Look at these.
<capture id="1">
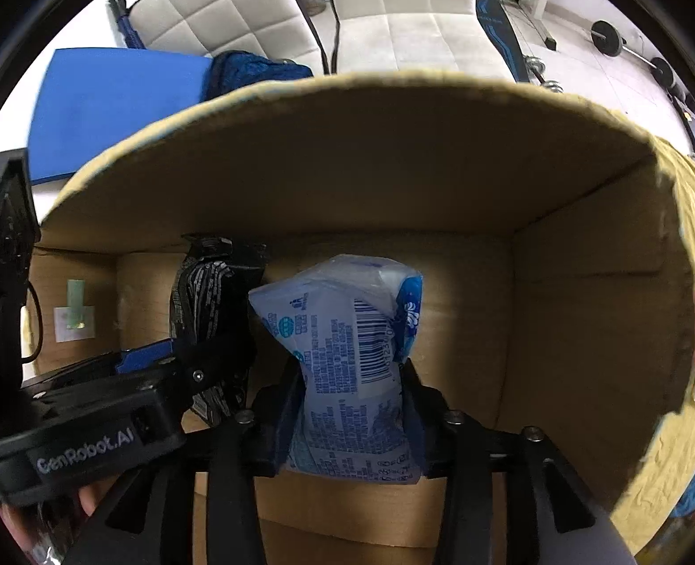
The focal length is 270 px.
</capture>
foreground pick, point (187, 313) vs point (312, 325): Point (312, 325)
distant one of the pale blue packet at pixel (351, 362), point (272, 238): Point (272, 238)
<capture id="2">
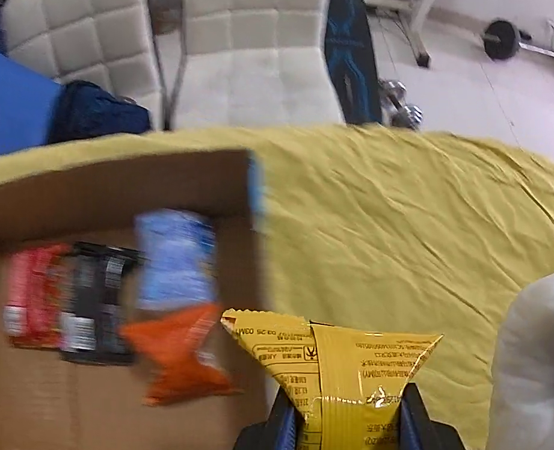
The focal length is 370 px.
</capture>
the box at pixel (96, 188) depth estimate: 322 mm
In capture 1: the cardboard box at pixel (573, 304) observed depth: 69 mm
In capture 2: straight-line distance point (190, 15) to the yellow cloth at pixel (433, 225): 873 mm
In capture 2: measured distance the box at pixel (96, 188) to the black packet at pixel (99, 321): 126 mm
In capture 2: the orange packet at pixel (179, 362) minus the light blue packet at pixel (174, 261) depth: -47 mm
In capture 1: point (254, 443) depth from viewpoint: 66 mm
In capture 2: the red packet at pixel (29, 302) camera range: 307 mm
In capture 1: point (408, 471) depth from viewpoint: 88 mm
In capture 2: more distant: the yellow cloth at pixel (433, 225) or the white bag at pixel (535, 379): The yellow cloth
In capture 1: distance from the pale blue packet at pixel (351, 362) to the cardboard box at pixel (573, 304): 81 mm
